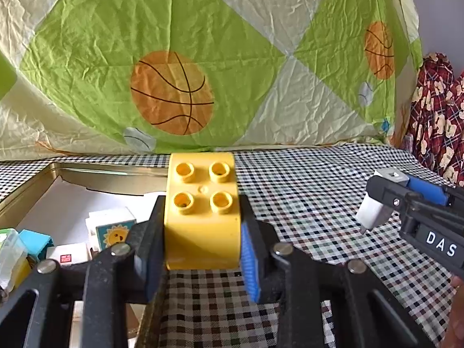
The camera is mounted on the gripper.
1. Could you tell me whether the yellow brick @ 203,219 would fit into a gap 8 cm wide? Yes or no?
yes
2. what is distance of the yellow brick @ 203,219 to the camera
approx. 9.6 cm
